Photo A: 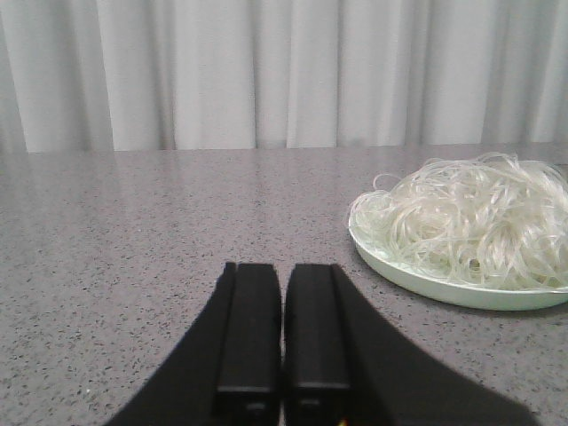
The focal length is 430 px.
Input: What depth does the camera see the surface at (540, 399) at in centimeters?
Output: 20.8 cm
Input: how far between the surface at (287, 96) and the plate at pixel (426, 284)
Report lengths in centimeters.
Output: 48.4 cm
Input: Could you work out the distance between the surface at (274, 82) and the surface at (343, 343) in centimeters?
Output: 65.1 cm
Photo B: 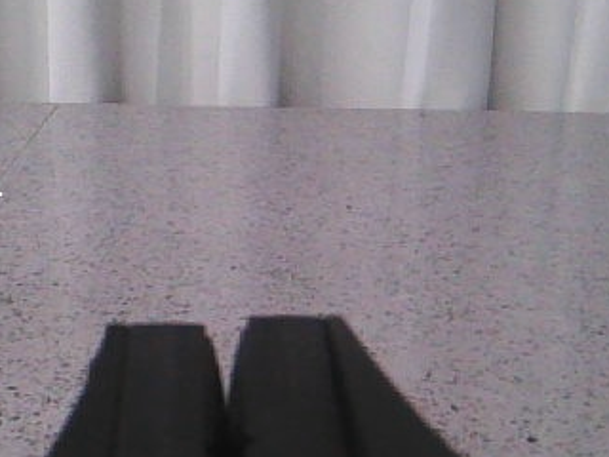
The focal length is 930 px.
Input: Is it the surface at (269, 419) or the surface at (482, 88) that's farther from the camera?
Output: the surface at (482, 88)
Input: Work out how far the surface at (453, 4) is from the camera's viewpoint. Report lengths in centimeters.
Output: 71.1 cm
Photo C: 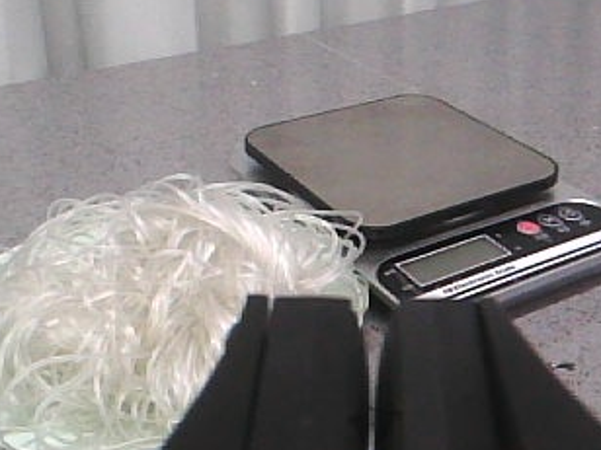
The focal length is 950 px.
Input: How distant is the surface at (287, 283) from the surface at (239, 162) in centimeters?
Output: 24.3 cm
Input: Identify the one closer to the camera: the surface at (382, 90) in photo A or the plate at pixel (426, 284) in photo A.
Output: the plate at pixel (426, 284) in photo A
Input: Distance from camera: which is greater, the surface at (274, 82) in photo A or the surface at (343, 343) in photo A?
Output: the surface at (274, 82) in photo A
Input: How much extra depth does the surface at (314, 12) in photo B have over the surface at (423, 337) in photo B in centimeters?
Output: 32.6 cm
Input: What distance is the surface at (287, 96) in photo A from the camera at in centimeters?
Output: 70.2 cm
